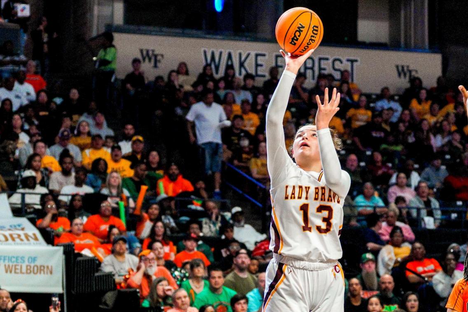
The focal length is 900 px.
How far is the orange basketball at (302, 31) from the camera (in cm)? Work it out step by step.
Edges: (298, 7), (298, 56)
Physical span ≈ 29.8 cm
Span in the image = 56 - 7 = 49 px
Distance from the camera = focal length * physical span / span in the image = 900 * 29.8 / 49 = 547.3 cm
